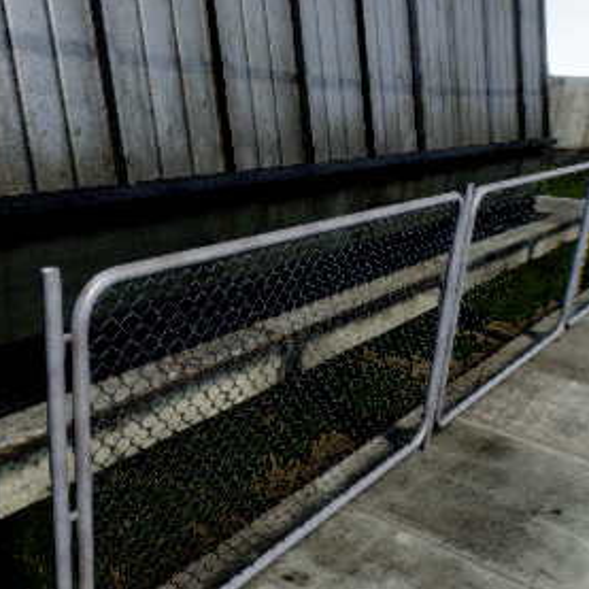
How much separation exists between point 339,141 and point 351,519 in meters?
5.13

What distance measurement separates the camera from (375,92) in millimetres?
9375

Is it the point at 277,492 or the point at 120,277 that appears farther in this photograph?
the point at 277,492

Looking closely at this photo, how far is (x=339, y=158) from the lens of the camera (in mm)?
8644

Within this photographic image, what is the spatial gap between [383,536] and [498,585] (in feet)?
2.44

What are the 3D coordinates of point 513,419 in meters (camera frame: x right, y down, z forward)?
(1.97, 1.19, 6.70)

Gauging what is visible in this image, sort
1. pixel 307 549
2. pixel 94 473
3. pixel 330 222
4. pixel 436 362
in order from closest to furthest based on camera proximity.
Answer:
1. pixel 330 222
2. pixel 307 549
3. pixel 94 473
4. pixel 436 362

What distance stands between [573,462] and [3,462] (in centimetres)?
456

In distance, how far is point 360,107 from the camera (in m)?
9.06

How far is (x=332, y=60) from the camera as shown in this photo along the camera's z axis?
8.51 meters

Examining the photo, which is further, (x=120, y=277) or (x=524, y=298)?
(x=524, y=298)

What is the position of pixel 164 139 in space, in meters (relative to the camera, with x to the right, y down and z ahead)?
(-1.22, -1.40, 6.18)

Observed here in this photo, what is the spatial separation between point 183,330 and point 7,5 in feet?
10.6

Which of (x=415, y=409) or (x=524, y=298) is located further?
(x=524, y=298)

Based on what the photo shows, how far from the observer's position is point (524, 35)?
14057 mm

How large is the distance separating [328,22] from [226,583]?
22.2 ft

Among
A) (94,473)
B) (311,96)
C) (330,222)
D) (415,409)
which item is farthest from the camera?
(311,96)

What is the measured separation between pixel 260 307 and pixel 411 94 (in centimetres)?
442

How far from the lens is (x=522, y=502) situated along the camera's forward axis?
5.32 metres

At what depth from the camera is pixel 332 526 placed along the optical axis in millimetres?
4735

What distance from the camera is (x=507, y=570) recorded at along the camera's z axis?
14.8 feet

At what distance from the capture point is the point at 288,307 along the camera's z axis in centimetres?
769

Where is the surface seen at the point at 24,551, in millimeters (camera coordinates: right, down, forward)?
(-1796, 1710, 4191)
